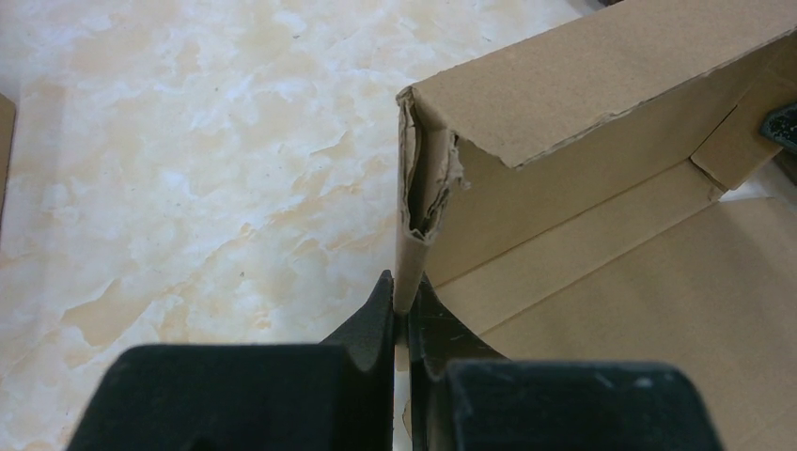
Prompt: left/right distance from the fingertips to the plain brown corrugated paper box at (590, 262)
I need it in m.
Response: 0.098 to the right

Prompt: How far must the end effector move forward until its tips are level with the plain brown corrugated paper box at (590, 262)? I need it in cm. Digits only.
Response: 4.2

